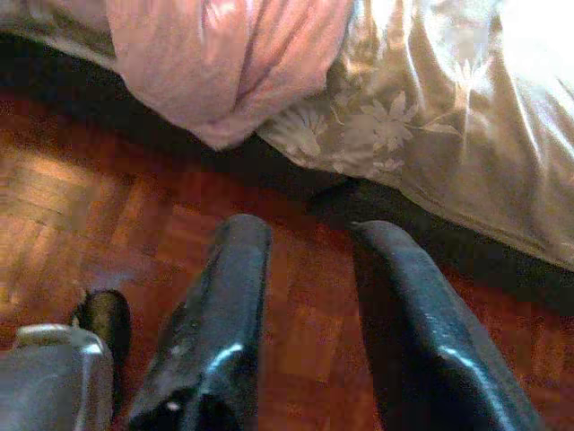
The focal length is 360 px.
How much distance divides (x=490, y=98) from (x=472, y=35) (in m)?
0.069

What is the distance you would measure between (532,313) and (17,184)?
1.211 meters

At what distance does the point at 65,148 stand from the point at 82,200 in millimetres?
98

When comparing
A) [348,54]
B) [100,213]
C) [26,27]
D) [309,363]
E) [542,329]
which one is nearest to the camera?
[348,54]

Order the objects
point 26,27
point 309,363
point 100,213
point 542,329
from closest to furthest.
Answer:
1. point 26,27
2. point 100,213
3. point 309,363
4. point 542,329

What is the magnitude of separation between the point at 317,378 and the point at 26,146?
71.4cm

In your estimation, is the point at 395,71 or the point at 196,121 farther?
the point at 196,121

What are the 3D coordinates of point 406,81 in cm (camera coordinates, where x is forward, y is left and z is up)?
(35.8, -12.7, 13.2)

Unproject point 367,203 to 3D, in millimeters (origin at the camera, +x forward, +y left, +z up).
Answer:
(588, -141, 15)

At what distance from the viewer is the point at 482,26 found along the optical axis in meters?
0.385

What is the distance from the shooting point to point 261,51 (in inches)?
12.84

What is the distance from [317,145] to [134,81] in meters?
0.230

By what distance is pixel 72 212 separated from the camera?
0.628 metres

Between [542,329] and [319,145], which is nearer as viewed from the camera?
[319,145]

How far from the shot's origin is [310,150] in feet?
1.594

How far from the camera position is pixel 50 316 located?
0.597m

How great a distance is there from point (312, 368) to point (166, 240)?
0.407 metres

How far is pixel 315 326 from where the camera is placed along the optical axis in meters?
0.768

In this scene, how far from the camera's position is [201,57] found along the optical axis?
0.315 metres

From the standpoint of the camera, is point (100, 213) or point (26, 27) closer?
point (26, 27)

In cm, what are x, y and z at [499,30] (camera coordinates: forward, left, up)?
(39.5, -24.5, 20.5)

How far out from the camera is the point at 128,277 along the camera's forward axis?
64.4 centimetres

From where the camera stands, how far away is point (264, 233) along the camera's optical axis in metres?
0.086
